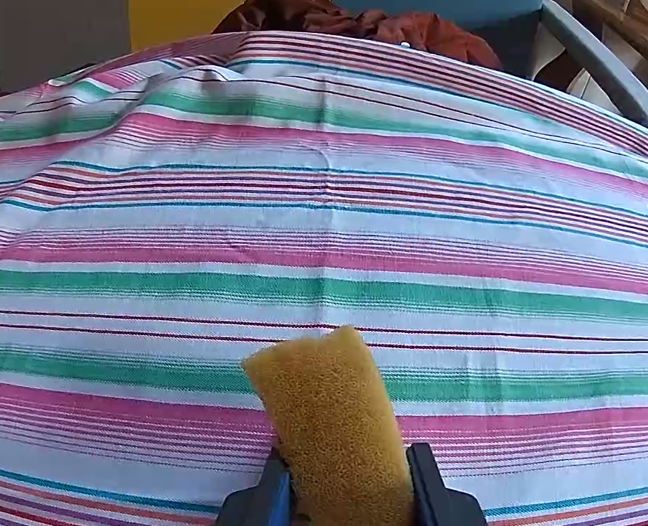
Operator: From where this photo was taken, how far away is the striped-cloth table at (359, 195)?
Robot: 23.6 cm
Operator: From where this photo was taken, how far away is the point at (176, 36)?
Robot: 72.4 cm
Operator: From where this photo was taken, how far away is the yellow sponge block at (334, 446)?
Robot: 10.0 cm
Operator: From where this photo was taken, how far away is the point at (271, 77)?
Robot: 27.9 cm
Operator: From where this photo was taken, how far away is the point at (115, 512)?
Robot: 12.8 cm
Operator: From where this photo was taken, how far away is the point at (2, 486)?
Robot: 12.6 cm
